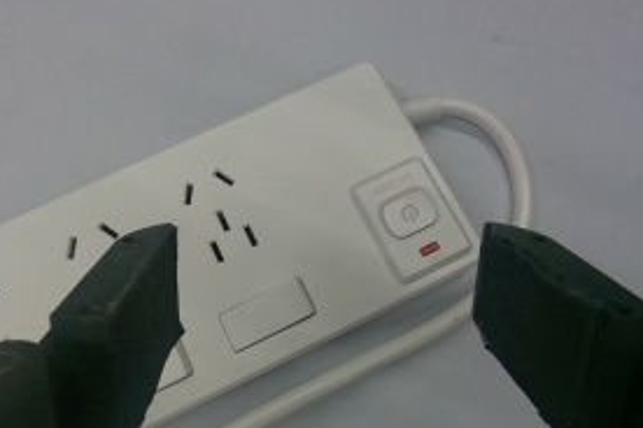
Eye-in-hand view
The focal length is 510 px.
If the box drawn around the power strip seen at 308,201 is expanded until it covers the power button seen at 411,215 too, which vertical edge of the box stays where it was, the left or right one?
=> left
Suppose the power strip seen at 308,201 and the power button seen at 411,215 trade spots. Would the power strip seen at 308,201 then be the one farther right in the image?
=> yes
